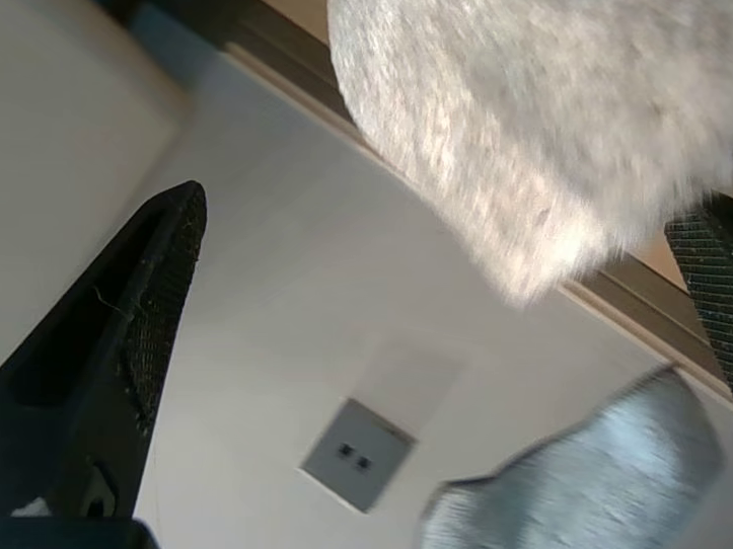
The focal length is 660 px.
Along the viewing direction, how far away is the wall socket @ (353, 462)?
About 696 millimetres.
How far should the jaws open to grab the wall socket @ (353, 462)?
My estimate is 85 millimetres.
